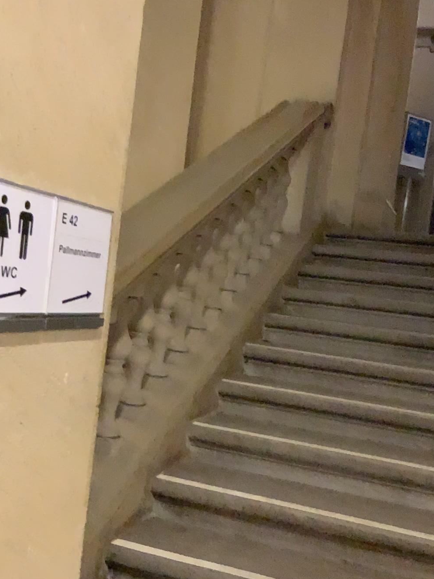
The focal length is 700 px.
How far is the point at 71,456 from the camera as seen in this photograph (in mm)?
1430

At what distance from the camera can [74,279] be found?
52.9 inches

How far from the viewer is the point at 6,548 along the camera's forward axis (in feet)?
4.07

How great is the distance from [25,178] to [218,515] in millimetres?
1790

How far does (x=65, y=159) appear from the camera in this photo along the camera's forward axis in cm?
128

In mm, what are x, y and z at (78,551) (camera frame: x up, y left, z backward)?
(-558, 295, -1478)

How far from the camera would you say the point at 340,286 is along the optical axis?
428 centimetres

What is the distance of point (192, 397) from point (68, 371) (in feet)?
5.68

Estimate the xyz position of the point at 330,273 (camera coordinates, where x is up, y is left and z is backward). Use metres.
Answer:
(0.10, -0.73, -4.48)

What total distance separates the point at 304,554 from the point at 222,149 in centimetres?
221

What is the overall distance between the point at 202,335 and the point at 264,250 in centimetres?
97

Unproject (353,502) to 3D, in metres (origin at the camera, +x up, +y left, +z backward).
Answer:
(-0.80, -0.51, -2.58)

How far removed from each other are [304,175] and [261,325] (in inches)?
58.4

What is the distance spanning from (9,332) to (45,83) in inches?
16.7

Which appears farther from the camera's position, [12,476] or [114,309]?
[114,309]

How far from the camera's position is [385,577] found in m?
2.28

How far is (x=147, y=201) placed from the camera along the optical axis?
300 centimetres

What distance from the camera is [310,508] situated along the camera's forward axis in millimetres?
2507

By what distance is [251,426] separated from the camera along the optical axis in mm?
3037
